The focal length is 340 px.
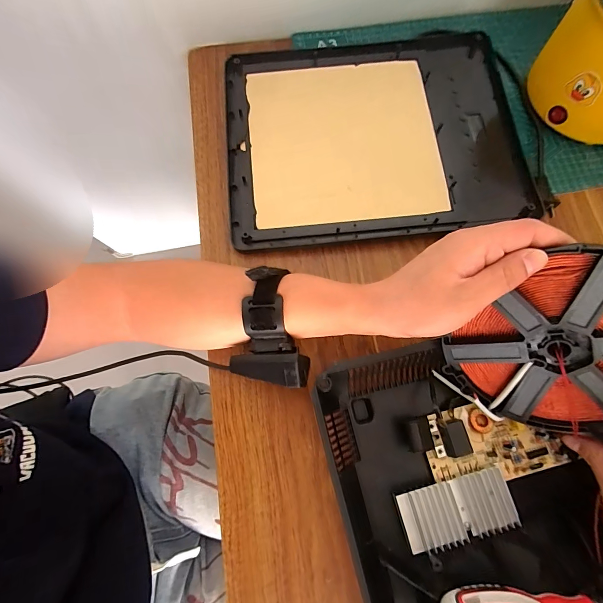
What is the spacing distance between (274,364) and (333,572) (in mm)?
193

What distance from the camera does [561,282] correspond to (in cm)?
23.9

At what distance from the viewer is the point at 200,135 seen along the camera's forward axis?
1.406ft

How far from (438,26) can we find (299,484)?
0.612 m

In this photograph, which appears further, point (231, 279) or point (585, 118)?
point (585, 118)

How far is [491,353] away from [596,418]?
0.310ft

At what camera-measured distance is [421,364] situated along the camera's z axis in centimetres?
32.4

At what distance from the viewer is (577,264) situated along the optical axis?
229 millimetres

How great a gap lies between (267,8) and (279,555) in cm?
67.7

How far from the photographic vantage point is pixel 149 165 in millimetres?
748

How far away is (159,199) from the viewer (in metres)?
0.816

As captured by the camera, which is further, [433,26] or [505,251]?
[433,26]

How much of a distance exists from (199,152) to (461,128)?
0.326m

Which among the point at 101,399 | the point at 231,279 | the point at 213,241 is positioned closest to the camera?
the point at 231,279

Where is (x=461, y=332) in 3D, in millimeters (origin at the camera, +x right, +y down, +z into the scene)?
(139, 27, 294)

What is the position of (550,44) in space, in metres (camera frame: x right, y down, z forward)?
(0.302, -0.312, 0.409)

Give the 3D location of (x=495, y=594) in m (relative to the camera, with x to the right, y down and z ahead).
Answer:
(0.139, 0.210, 0.242)

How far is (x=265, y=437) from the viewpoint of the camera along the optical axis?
0.328 metres

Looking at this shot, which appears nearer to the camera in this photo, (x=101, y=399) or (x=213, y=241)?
(x=213, y=241)

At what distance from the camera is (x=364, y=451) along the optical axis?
1.085 feet

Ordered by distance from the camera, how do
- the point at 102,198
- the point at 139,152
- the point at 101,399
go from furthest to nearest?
the point at 102,198 → the point at 139,152 → the point at 101,399

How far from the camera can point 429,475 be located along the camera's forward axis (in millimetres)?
308

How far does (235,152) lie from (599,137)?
0.450 m
